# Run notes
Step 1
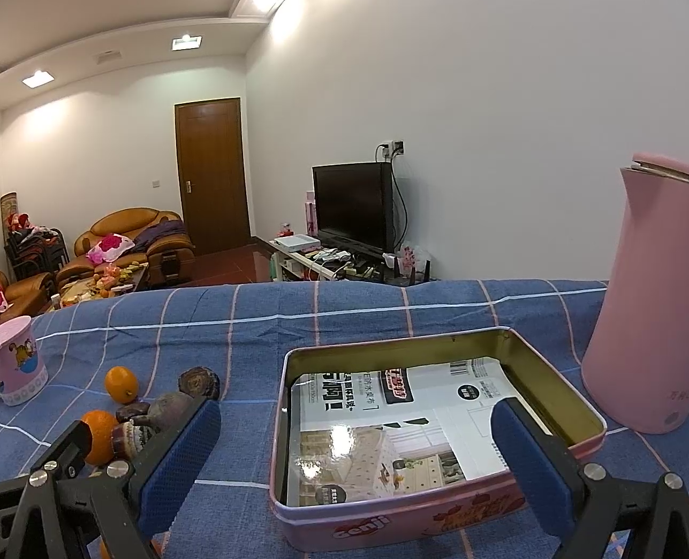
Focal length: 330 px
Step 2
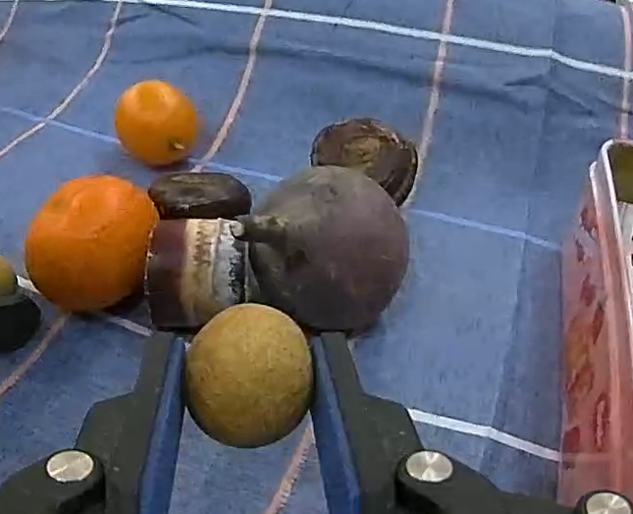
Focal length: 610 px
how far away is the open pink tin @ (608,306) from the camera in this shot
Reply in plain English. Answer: Looks like 0.15 m.
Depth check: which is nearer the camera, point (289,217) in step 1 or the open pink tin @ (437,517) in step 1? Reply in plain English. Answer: the open pink tin @ (437,517) in step 1
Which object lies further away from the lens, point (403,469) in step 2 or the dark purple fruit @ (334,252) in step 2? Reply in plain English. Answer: The dark purple fruit @ (334,252) in step 2, I'd say.
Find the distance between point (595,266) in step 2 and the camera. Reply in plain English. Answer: The camera is 0.17 m from point (595,266) in step 2.
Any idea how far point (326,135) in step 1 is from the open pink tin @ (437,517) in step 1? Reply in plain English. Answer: Approximately 2.38 m.
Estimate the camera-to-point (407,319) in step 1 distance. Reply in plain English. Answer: 0.31 m or so.
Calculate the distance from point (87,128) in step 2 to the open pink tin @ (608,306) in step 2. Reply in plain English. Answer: Estimated: 0.24 m.
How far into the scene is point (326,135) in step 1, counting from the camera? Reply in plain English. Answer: Maybe 2.20 m.
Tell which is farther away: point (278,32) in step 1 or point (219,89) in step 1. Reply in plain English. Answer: point (219,89) in step 1
